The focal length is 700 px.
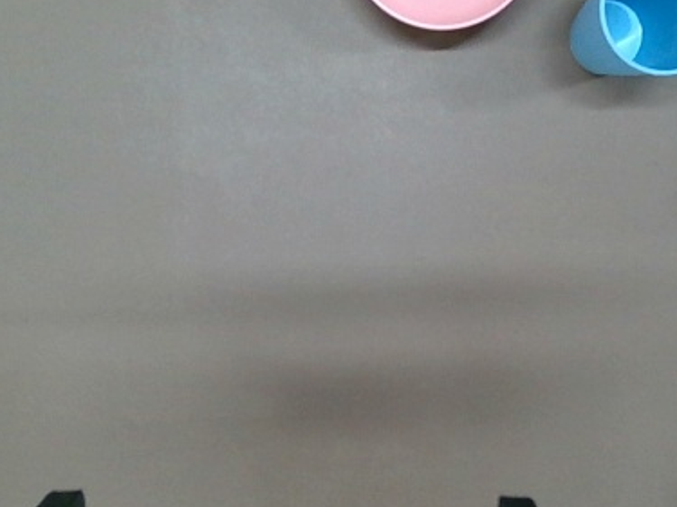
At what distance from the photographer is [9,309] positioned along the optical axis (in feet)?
1.839

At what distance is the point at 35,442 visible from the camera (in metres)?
0.573

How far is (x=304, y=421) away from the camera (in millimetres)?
567

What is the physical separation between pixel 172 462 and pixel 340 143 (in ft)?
0.964

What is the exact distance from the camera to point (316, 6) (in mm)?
529

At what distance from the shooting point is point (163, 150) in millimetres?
544

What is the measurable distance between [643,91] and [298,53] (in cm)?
26.6

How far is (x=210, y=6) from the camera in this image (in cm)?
53.0

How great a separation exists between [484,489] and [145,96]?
416 millimetres

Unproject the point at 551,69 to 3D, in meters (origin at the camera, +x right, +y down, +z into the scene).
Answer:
(0.163, -0.141, 0.532)

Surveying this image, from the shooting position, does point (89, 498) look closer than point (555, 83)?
No

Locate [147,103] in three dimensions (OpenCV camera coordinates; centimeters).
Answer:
(-14.7, -11.6, 54.0)

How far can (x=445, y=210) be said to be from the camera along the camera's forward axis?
1.791 feet

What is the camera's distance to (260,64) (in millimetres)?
535

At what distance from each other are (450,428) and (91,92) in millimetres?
389

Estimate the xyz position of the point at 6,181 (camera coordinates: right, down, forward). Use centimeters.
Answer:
(-26.1, -5.7, 54.8)

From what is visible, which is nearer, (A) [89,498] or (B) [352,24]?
(B) [352,24]

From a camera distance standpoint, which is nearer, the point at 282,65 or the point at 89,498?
the point at 282,65

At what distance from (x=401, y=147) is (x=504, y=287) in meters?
0.138

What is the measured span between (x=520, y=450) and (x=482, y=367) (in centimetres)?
7.7

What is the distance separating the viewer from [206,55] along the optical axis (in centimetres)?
53.5
